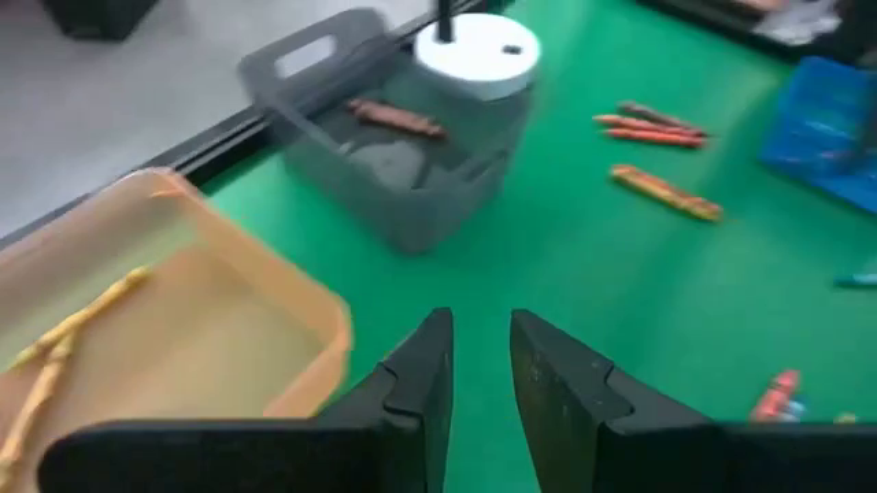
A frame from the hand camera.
For the orange tray at <163, 315> to get to the grey tray at <391, 123>, it must be dragged across the image to the right.
In this shot, the vertical image direction of the grey tray at <391, 123> with respect to the orange tray at <163, 315> is up.
